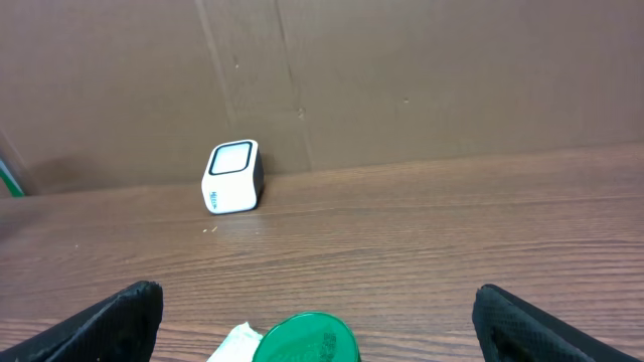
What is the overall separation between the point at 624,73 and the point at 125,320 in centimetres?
67.1

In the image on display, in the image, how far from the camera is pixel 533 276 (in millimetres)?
321

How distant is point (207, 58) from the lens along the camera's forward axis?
600 mm

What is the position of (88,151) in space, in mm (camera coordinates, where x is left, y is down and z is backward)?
(549, -68, -768)

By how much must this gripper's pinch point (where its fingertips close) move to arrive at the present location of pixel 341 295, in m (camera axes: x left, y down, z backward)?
(-0.024, 0.087, -0.250)

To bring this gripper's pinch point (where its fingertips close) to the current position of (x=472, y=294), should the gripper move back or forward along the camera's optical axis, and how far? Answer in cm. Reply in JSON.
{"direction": "forward", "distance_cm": 22.0}

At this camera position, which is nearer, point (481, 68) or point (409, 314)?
point (409, 314)

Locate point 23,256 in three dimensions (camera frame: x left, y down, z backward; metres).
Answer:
(0.499, 0.131, -0.547)

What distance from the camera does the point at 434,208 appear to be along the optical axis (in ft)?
1.51

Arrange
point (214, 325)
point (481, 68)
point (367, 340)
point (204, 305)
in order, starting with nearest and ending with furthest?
point (367, 340) → point (214, 325) → point (204, 305) → point (481, 68)

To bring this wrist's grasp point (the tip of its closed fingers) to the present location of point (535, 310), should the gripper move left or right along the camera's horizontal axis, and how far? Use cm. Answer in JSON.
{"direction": "right", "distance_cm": 5.0}

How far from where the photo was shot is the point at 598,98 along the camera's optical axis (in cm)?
50.3

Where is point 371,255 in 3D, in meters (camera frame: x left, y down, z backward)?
(-0.063, 0.091, -0.392)

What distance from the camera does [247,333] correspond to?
11.51 inches

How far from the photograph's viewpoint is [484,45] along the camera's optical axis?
501 mm

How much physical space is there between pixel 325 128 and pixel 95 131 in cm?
53.6

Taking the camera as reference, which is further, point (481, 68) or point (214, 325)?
point (481, 68)

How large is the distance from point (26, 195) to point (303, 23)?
0.90 meters

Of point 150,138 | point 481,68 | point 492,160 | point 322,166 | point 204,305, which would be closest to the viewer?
point 204,305

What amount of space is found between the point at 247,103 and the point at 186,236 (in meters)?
0.27

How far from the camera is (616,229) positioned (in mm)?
358

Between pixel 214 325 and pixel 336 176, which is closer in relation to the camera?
pixel 214 325

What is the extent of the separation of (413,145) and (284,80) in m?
0.26

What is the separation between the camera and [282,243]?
44.9cm

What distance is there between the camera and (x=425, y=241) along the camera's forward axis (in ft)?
1.31

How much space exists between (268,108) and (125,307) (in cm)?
57.0

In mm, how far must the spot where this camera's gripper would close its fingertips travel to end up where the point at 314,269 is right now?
302
